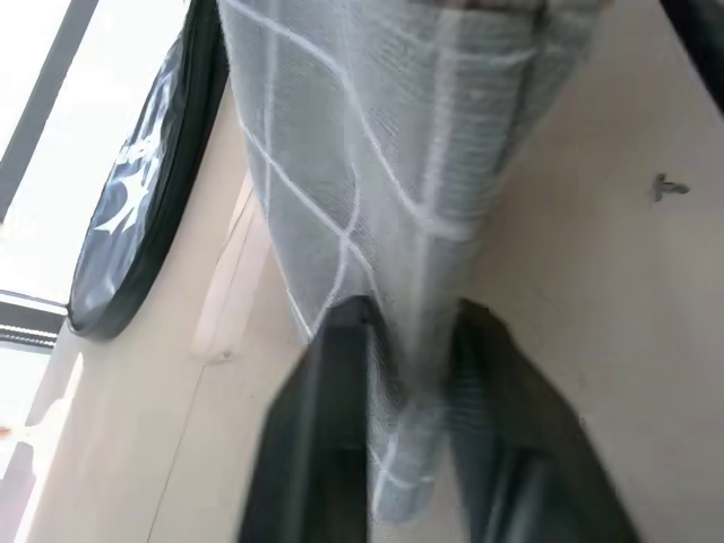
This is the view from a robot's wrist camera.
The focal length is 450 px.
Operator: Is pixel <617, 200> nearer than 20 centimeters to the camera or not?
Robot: Yes.
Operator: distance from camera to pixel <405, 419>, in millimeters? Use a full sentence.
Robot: The camera is separated from pixel <405, 419> by 87 millimeters.
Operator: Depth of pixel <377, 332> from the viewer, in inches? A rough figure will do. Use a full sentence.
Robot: The distance between the lens and pixel <377, 332> is 3 inches.
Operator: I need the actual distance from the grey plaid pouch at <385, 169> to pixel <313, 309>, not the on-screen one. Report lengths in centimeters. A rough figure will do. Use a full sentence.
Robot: In the real scene, the grey plaid pouch at <385, 169> and pixel <313, 309> are separated by 7 centimeters, point to point.
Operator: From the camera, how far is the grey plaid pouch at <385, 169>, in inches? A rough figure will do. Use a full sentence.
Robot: The camera is separated from the grey plaid pouch at <385, 169> by 3 inches.
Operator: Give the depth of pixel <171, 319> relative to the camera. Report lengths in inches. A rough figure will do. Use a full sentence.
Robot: Measured from the camera, pixel <171, 319> is 12 inches away.
